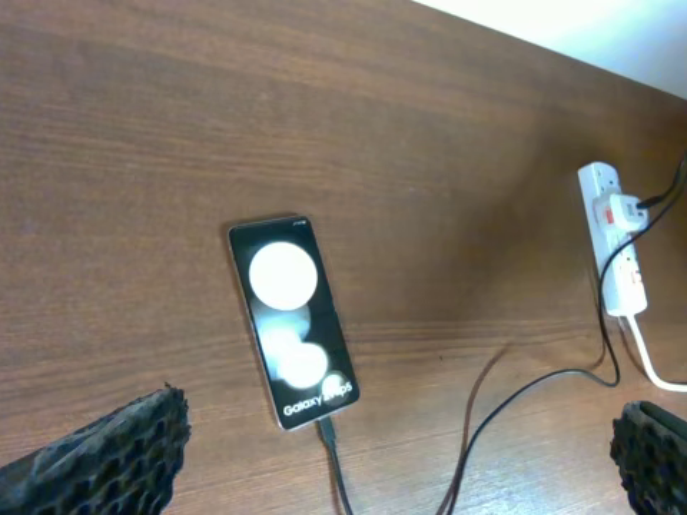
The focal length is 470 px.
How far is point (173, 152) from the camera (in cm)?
36.8
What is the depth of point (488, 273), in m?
0.51
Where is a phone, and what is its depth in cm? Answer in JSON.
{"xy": [299, 338], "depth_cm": 37.8}
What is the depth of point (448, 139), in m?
0.53
